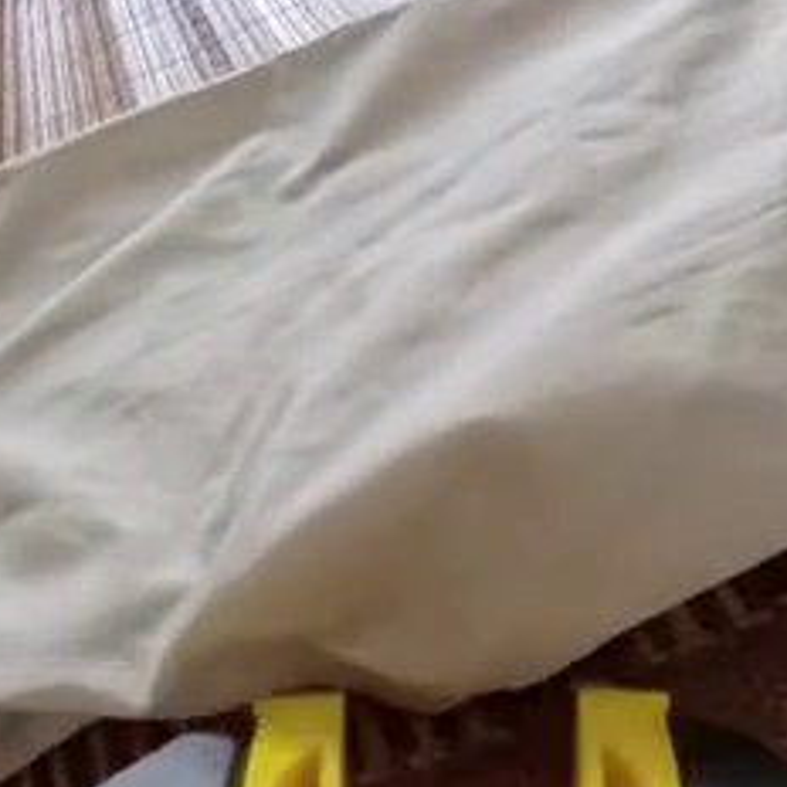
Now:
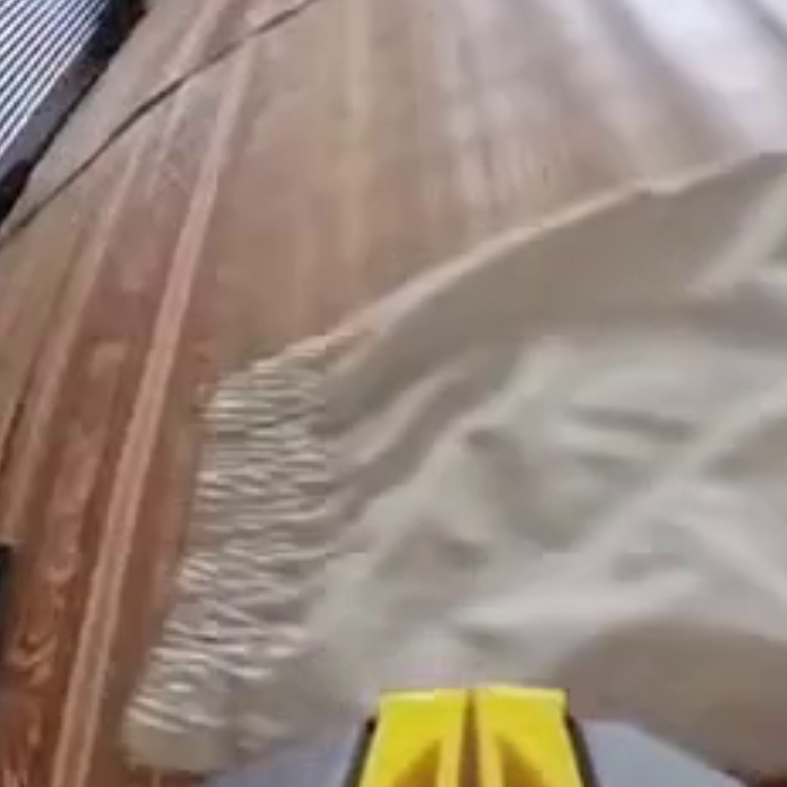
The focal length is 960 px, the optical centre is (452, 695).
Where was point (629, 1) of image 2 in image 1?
out of view
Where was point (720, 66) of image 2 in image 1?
[37, 75]
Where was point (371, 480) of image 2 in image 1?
out of view
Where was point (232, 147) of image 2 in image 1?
out of view
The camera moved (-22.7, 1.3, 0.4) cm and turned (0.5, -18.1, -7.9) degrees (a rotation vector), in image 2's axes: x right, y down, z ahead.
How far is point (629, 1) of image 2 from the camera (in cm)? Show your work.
Same point in image 1: out of view, so can't triangulate
Depth by eye ≈ 67.6 cm
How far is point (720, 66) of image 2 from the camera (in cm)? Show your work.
Same point in image 1: (37, 75)
Lens distortion: too large to triangulate
Depth by eye ≈ 57.3 cm
